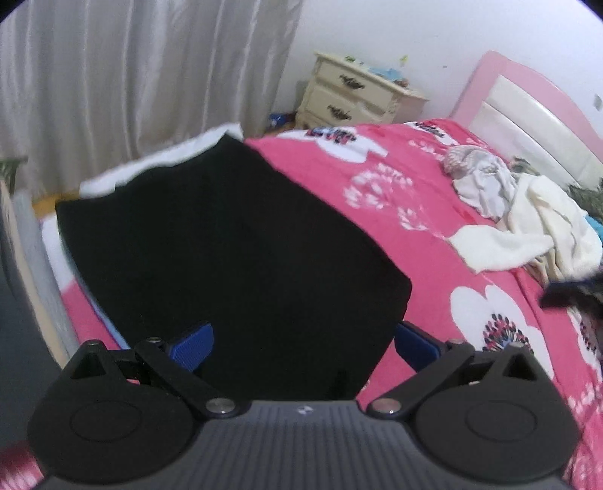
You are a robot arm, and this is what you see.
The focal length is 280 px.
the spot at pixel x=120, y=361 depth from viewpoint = 0.076 metres
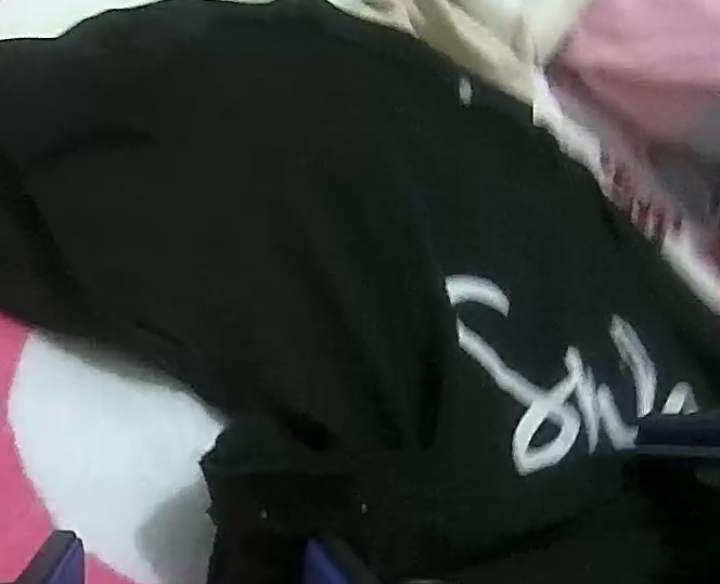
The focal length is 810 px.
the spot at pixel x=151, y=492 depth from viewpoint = 0.201 metres
